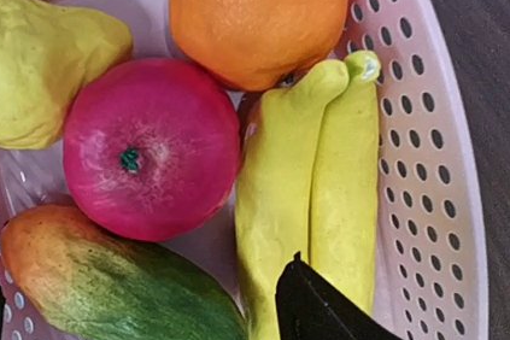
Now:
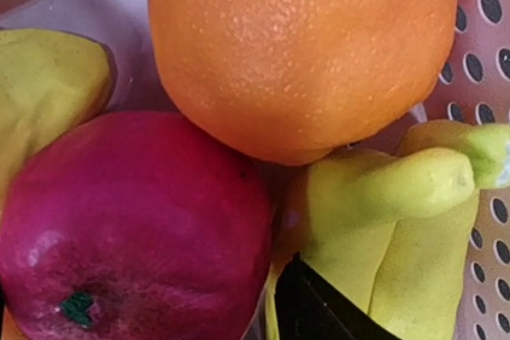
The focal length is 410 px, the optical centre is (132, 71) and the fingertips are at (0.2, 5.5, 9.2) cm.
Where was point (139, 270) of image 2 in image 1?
[169, 129]
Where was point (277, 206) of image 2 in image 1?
[242, 122]
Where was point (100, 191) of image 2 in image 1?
[146, 84]
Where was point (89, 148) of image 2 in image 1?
[136, 66]
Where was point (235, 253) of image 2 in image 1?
[221, 125]
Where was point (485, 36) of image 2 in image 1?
[372, 21]
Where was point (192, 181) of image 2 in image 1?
[196, 83]
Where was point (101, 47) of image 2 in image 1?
[125, 25]
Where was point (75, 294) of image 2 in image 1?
[128, 149]
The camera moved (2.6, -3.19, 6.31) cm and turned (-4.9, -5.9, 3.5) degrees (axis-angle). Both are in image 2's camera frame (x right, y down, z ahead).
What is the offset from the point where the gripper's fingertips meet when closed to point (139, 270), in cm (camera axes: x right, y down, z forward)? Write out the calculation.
Same point in image 1: (169, 129)
Lens distortion: too large to triangulate
Depth by eye ≈ 7.2 cm
Right of the camera ≈ 0.1 cm
Down from the camera ≈ 3.8 cm
Offset = (right, down, depth) - fingertips = (0.1, 3.8, 7.2) - (0.2, 5.5, 9.2) = (-0.1, -1.7, -2.0) cm
Between the fingers? no
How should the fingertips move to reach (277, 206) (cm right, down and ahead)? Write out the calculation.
Same point in image 1: (242, 122)
Lens distortion: noticeable, but triangulation still works here
With the camera's turn undone = (242, 122) rotated by (4.9, 5.9, -3.5) degrees = (290, 80)
Shift in y = 80 - 206 = -126 px
Pixels from centre = 80 - 71 = 9 px
Depth = (focal length * move down - pixels from centre * move ahead) / shift = (410 * (-3.19) - 9 * 6.31) / (-126) = (-1307.9 - 56.79) / (-126) = -1364.69 / (-126) = 10.8 cm
Right of the camera ≈ 4.2 cm
Down from the camera ≈ 3.9 cm
Offset = (right, down, depth) - fingertips = (4.2, 3.9, 10.8) - (0.2, 5.5, 9.2) = (4.0, -1.6, 1.6) cm
Between the fingers? no
